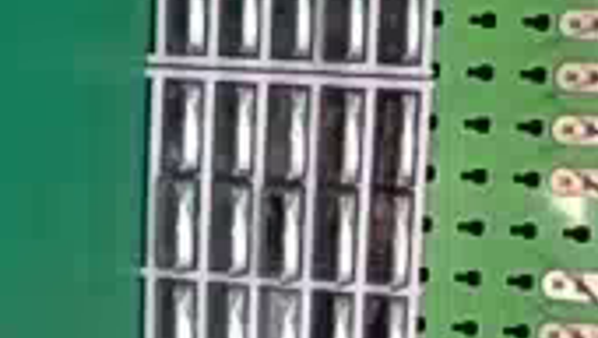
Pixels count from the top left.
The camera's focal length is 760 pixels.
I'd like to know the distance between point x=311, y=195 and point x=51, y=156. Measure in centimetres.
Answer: The distance is about 20.2 centimetres.
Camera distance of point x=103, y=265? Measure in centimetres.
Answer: I'd say 56.6 centimetres.
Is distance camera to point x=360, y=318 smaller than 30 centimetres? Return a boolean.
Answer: False
